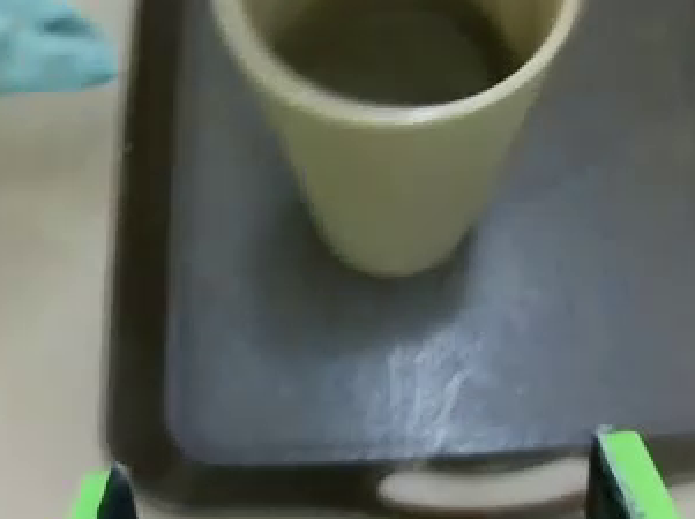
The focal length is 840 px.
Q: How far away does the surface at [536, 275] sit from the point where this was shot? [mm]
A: About 329 millimeters from the camera.
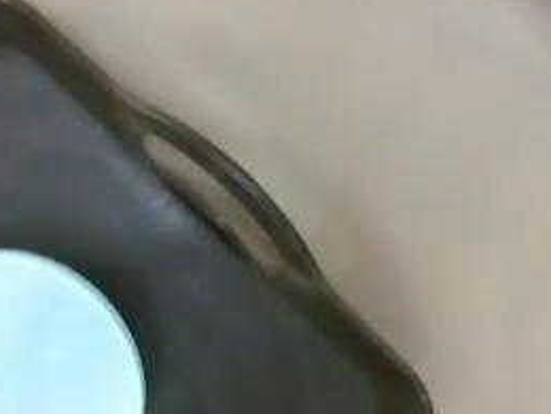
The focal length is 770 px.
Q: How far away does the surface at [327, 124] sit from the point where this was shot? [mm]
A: About 331 millimeters from the camera.
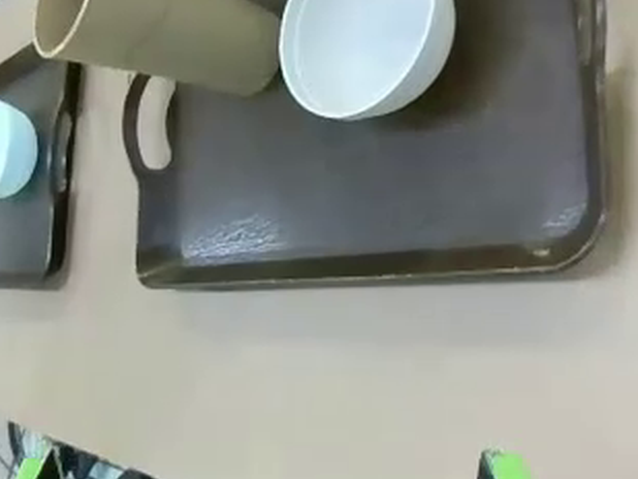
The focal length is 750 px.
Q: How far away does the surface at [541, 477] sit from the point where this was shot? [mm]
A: About 362 millimeters from the camera.
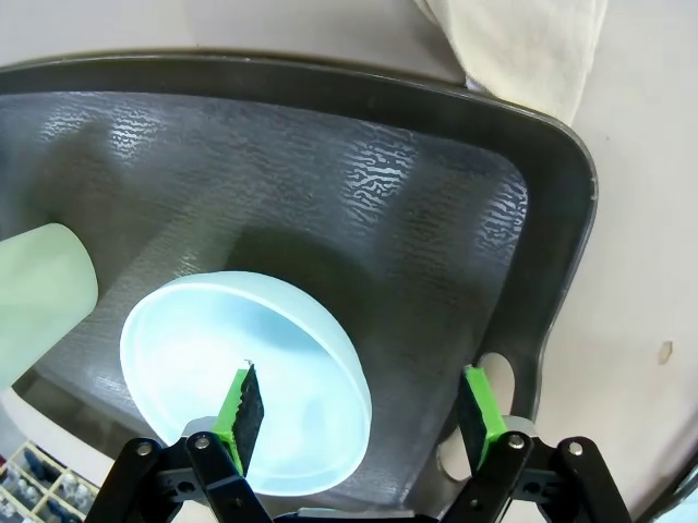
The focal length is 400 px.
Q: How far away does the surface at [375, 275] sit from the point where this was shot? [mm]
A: About 174 millimeters from the camera.
